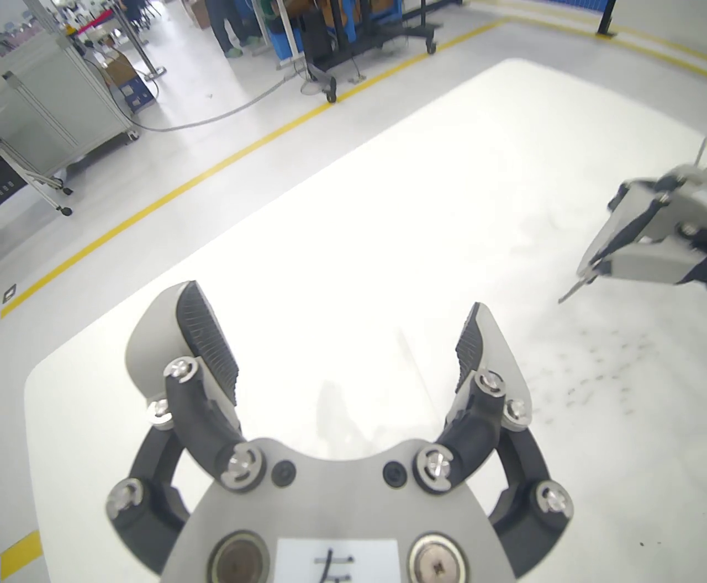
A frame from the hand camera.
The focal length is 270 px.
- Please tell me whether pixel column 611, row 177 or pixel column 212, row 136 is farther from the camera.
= pixel column 212, row 136
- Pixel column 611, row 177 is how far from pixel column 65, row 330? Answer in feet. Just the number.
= 7.3
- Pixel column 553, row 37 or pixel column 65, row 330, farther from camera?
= pixel column 553, row 37
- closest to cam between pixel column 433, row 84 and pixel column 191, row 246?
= pixel column 191, row 246
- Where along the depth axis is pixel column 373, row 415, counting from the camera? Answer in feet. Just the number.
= 0.8
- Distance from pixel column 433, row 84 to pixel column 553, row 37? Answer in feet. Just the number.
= 3.9
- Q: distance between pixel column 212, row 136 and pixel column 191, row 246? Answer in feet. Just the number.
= 3.7
